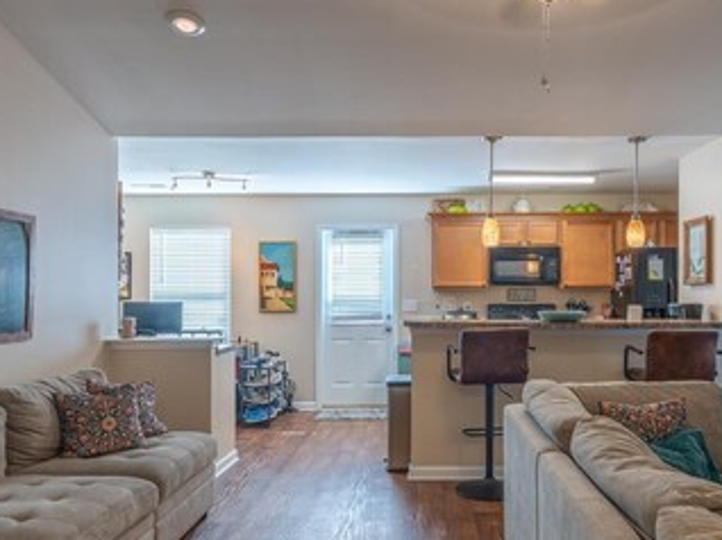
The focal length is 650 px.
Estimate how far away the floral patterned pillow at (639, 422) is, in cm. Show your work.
Opposite edges: (600, 412), (686, 410)
Real size ≈ 39.0 cm
Apparent size = √((686 - 600)² + (412 - 410)²) = 86 px
Distance from the camera = focal length × real size / apparent size = 650 × 39.0 / 86 = 294.8 cm
